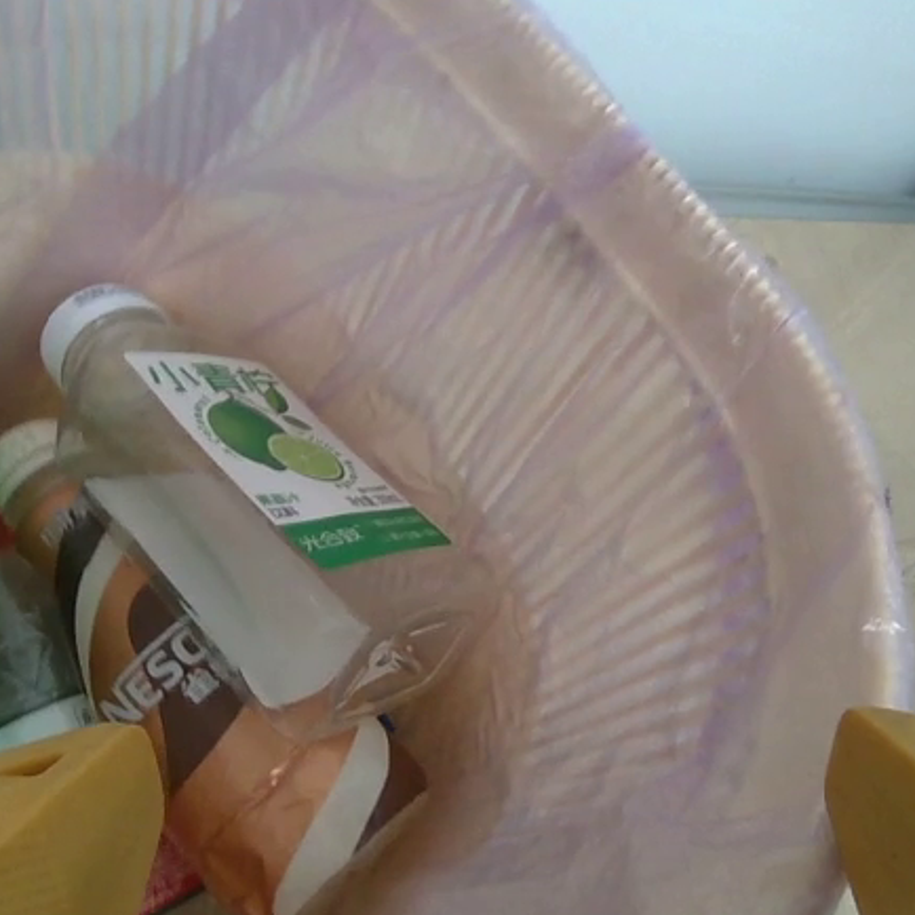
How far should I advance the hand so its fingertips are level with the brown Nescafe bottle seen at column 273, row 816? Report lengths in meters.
0.053 m ahead.
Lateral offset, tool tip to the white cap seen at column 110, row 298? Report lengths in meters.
It comes to 0.107 m left.
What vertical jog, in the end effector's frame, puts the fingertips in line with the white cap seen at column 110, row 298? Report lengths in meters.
The white cap seen at column 110, row 298 is 0.009 m up.
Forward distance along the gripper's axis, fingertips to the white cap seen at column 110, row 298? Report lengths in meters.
0.160 m in the pointing direction.
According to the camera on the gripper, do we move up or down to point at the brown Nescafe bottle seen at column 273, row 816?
Down from the camera's view.
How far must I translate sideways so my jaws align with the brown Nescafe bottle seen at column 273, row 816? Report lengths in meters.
Maybe 0.045 m left.
